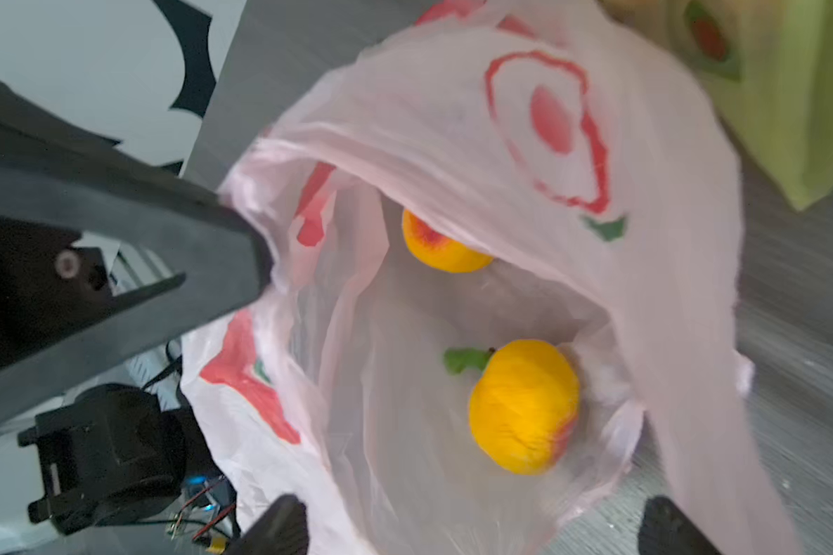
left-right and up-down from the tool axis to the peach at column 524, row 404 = 1.4 centimeters right, then 5.6 centimeters down.
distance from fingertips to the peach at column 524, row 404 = 10.6 centimeters.
